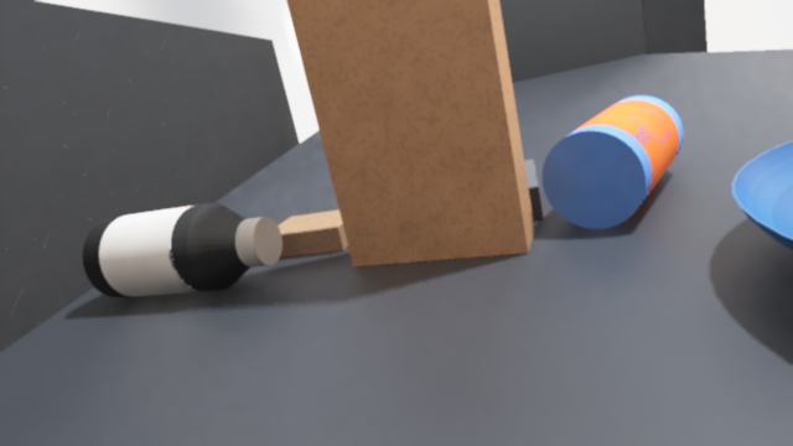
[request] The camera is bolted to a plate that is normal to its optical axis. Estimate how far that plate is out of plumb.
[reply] about 15°
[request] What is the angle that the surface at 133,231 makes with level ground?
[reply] about 38°
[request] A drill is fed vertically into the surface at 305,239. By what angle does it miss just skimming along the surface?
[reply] about 0°
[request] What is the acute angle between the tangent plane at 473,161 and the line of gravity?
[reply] about 0°
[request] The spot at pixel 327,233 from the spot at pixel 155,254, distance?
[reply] about 0.11 meters
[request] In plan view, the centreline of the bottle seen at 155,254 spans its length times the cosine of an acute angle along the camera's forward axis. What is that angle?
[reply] about 68°
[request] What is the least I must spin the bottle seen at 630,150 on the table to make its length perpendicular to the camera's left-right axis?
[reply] about 39°
